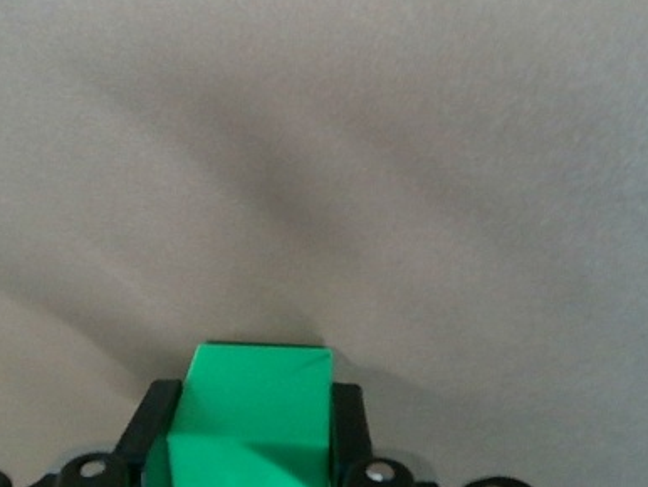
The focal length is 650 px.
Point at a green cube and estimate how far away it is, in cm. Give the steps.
Location: (250, 452)
Endpoints: (168, 452), (329, 452)
Size in pixels = 329 - 168 = 161 px
Physical size ≈ 3.2 cm
Distance = focal length × physical size / size in pixels = 650 × 3.2 / 161 = 12.9 cm
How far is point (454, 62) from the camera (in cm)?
12.7
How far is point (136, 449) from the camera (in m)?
0.127
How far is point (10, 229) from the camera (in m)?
0.155
